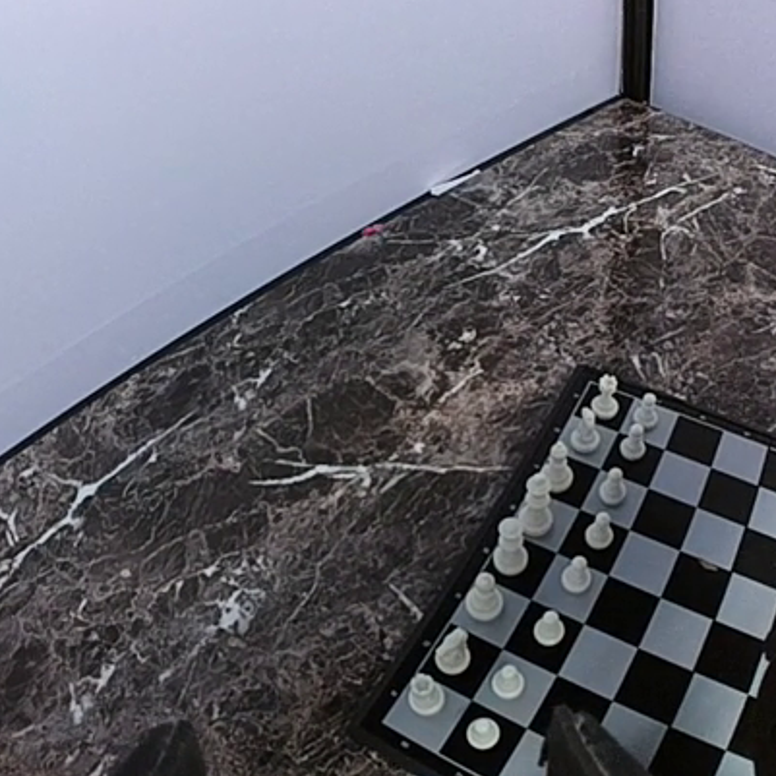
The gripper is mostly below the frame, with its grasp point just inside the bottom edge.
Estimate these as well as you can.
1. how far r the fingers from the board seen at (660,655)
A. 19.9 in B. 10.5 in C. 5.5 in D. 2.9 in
B.
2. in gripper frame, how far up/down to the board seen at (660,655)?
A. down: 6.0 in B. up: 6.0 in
A.
